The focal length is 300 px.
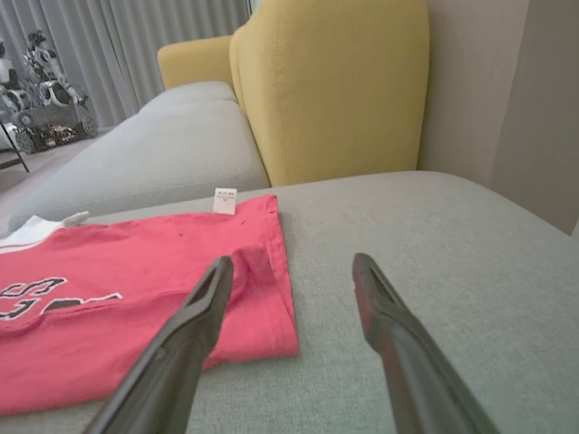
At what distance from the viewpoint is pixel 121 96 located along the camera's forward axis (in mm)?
3331

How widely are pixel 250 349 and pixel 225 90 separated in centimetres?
210.9

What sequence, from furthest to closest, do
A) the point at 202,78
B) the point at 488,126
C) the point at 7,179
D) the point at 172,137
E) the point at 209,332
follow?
the point at 202,78 > the point at 7,179 > the point at 172,137 > the point at 488,126 > the point at 209,332

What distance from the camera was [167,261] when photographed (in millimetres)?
293

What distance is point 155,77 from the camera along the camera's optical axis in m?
3.328

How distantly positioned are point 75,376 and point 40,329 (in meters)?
0.069

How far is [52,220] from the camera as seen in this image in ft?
1.951

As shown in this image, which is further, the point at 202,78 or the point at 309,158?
the point at 202,78

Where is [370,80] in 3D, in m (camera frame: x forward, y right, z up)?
(0.534, 0.140, 0.236)

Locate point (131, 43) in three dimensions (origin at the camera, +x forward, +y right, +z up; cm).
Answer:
(315.1, -162.8, 178.1)

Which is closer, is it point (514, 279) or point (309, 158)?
point (514, 279)

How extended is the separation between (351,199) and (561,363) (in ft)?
0.866

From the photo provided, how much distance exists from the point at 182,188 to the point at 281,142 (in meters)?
0.226

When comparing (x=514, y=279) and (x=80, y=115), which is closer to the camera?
(x=514, y=279)

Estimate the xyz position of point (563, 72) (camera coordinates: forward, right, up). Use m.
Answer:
(0.430, 0.396, 0.210)

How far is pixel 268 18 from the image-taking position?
51.1 centimetres

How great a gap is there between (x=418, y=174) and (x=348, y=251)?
0.907 feet

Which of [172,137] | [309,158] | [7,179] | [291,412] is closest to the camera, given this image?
[291,412]

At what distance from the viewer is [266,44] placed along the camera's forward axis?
20.52 inches

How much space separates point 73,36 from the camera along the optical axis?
9.917 feet

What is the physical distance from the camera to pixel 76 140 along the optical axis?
9.482 feet

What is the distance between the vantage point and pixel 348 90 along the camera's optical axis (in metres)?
0.535

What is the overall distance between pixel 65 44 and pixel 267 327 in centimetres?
403.7
